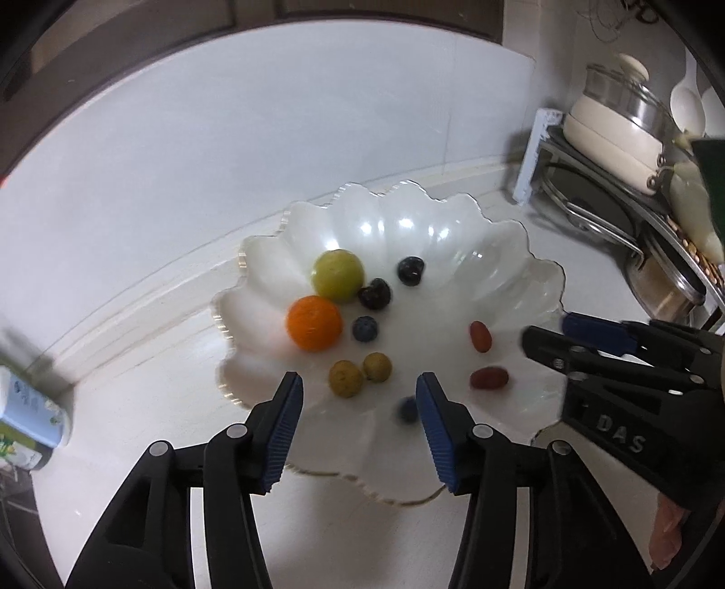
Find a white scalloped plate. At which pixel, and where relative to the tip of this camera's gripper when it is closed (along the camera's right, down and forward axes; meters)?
[499, 254], offset (0.139, -0.088, 0.118)

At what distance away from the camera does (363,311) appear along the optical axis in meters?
0.26

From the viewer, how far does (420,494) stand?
0.12 m

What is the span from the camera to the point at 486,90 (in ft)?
0.84

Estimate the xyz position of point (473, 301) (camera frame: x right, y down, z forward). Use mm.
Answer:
(111, -5, 258)

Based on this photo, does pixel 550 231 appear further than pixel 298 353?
Yes

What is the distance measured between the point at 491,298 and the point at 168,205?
31.4 centimetres

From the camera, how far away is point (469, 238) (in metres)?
0.27

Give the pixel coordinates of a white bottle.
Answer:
(27,408)

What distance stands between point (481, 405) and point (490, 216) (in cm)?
28.4

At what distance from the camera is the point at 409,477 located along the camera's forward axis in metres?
0.13

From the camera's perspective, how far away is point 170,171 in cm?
17.2

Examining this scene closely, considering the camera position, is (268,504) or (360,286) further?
(360,286)

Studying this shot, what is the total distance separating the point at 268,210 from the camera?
0.850 ft

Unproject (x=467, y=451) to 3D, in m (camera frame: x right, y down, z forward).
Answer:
(0.032, 0.043, 0.071)

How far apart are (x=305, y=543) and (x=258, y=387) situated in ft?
0.41

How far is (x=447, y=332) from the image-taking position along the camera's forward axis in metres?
0.24

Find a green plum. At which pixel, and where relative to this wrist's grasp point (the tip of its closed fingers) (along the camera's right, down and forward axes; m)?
(338, 275), offset (-0.018, -0.062, 0.107)

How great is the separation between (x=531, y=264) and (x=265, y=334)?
246mm

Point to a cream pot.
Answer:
(612,132)

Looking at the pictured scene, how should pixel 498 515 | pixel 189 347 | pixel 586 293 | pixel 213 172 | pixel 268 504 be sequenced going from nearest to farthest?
pixel 498 515 → pixel 268 504 → pixel 213 172 → pixel 189 347 → pixel 586 293
